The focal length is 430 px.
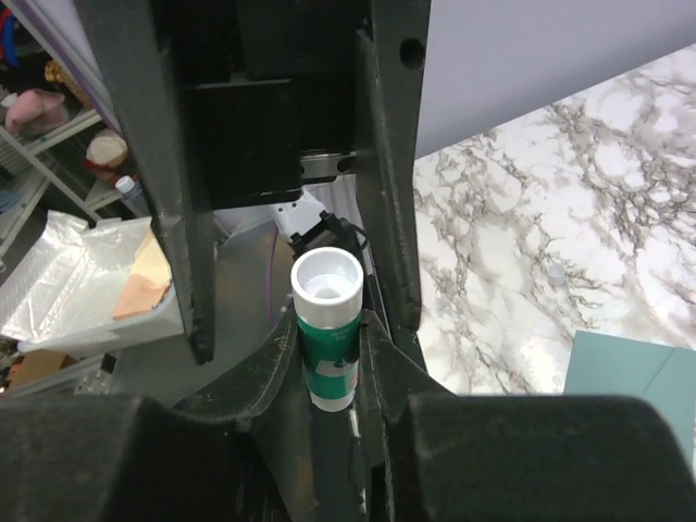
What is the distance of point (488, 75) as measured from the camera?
2.469ft

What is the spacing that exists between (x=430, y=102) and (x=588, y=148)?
27.8cm

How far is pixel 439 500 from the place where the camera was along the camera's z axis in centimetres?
3.4

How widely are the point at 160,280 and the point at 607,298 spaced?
723 mm

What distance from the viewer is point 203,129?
0.489 feet

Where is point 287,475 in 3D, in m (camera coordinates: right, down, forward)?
(-0.016, 0.052, 0.104)

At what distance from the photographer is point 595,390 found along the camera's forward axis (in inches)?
17.27

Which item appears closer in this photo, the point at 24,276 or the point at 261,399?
the point at 261,399

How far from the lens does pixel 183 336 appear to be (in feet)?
2.467

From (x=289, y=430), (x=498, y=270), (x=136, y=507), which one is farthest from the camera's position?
(x=498, y=270)

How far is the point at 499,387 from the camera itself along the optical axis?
18.92 inches

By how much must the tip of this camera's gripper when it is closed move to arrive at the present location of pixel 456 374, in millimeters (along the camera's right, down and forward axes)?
(132, 114, 362)

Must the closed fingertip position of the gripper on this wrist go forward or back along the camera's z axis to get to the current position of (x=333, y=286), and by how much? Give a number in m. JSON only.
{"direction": "back", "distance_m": 0.033}

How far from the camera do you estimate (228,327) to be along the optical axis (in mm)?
719

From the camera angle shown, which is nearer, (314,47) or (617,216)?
(314,47)

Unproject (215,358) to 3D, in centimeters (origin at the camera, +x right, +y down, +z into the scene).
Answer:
(-21.7, 15.3, 68.4)

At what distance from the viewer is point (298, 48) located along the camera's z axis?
14.2cm

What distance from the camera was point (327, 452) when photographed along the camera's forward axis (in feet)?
1.669

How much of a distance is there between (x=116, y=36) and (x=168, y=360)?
704mm

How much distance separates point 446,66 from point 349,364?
0.723 metres

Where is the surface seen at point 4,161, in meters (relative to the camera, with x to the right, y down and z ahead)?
(-2.003, -0.589, 2.442)

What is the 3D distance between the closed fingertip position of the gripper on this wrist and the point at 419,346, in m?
0.428

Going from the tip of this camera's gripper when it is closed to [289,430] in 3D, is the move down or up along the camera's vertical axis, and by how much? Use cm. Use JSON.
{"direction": "down", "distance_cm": 2.2}

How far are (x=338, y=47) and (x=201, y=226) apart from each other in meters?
0.077

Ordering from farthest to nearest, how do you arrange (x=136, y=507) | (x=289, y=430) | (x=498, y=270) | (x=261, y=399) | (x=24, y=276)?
1. (x=24, y=276)
2. (x=498, y=270)
3. (x=289, y=430)
4. (x=261, y=399)
5. (x=136, y=507)

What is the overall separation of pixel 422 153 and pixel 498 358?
47.5 centimetres

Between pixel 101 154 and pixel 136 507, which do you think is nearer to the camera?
pixel 136 507
